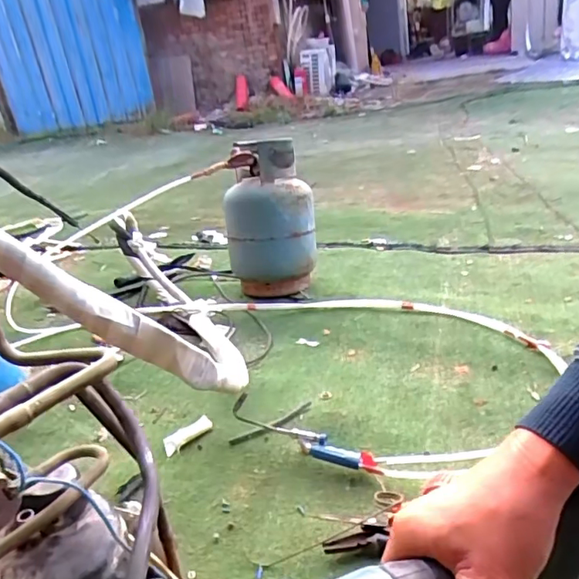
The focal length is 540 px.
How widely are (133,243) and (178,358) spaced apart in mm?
936

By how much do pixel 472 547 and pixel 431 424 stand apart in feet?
2.196

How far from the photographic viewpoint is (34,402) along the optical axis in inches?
14.03

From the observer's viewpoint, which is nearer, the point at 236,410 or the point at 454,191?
the point at 236,410

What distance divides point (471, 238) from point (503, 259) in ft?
0.782

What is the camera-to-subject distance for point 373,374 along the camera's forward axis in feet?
3.700

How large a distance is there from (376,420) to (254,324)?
1.603 ft

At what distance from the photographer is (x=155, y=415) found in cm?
108.0

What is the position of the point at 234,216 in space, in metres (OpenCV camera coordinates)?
(-0.142, -0.187, 1.375)

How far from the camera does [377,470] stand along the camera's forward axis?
2.716ft

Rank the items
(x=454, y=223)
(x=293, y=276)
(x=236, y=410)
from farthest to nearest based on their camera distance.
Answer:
(x=454, y=223), (x=293, y=276), (x=236, y=410)

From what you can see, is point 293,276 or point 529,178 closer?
point 293,276

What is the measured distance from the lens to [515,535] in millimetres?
320

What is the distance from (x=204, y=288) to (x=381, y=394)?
2.472ft

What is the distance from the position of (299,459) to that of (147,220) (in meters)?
2.224

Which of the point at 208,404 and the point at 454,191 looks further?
the point at 454,191

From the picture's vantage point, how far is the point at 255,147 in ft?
4.798

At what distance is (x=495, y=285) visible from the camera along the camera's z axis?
4.888 ft

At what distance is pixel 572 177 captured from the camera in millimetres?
2471

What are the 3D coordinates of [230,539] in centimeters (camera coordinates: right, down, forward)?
(-8.6, 36.3, 77.9)

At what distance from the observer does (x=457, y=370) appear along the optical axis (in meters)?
1.114

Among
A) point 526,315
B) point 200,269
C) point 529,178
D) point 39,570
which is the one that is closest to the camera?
point 39,570

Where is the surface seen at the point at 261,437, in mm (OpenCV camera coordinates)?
(-50, 262, 951)
